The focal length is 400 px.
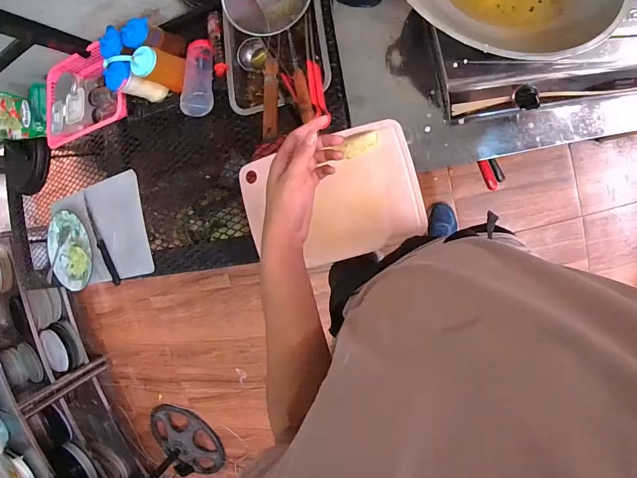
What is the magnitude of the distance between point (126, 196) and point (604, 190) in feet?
5.258

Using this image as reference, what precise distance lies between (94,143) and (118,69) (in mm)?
316

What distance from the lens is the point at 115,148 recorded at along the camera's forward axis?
905mm

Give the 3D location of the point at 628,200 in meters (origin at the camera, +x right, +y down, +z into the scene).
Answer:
(1.196, -0.125, 1.210)

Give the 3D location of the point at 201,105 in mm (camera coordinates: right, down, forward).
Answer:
(-235, -247, 721)

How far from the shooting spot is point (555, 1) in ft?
1.566

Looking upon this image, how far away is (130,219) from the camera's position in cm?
89.3

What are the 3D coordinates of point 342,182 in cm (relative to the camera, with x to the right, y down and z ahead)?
(4.4, -10.7, 75.1)

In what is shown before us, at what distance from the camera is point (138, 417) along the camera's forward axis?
197.8 cm

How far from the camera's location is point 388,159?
0.719 metres

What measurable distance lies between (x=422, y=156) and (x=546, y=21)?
13.34 inches

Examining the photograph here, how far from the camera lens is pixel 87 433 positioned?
73.63 inches

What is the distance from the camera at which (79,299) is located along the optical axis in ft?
6.281

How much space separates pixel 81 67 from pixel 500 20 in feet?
3.276

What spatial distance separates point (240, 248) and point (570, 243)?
1200mm

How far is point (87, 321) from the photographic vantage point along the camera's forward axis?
1.933 meters

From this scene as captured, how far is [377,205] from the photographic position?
738 mm
